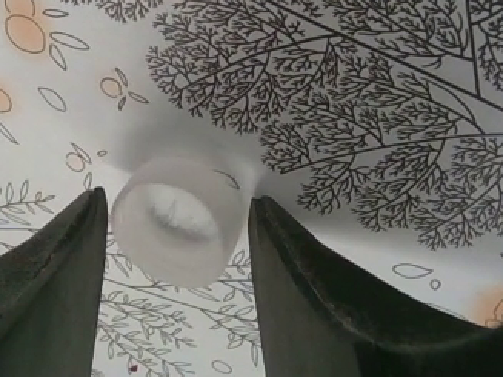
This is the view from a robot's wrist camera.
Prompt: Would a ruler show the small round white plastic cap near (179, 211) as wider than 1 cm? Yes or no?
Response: yes

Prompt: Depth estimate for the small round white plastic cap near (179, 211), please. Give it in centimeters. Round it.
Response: 14 cm

